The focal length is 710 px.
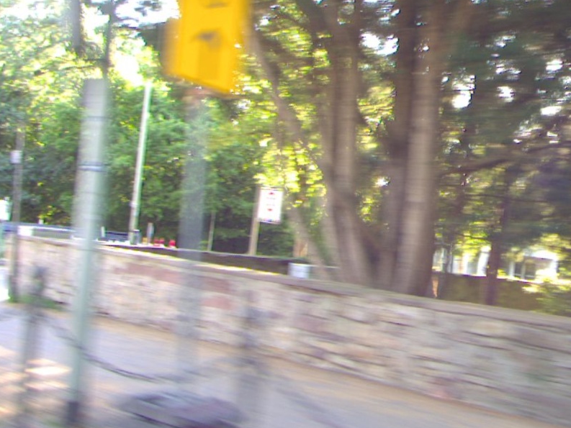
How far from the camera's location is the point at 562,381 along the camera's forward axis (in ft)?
18.6

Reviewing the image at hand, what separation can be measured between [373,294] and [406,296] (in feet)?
4.14

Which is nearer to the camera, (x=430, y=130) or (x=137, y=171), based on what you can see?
(x=430, y=130)

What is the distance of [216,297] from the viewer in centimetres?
916

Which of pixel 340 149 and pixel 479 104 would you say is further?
pixel 340 149

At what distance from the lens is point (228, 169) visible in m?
34.7

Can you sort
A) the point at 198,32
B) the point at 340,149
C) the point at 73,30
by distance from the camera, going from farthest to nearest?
the point at 340,149, the point at 73,30, the point at 198,32

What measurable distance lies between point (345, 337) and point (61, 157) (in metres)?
30.1

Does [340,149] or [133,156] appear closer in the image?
[340,149]

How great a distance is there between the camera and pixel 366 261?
886 cm

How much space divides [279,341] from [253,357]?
12.7 inches

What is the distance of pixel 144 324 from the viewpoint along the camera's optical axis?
10206 mm

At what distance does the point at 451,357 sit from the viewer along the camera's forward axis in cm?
651

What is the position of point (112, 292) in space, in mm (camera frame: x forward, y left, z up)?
(10755, 2346, -1083)

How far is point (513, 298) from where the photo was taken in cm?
2393

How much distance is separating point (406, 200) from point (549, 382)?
11.5 ft

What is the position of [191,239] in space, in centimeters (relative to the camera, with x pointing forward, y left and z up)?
(4427, 530, -155)

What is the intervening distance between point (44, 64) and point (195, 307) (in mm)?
32687

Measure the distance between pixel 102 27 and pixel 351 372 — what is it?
3966 millimetres

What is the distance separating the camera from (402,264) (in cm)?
885

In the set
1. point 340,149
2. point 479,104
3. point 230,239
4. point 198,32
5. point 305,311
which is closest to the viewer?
point 198,32

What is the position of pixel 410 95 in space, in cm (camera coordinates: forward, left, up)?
(880, -154, 142)

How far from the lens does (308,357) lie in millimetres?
7874
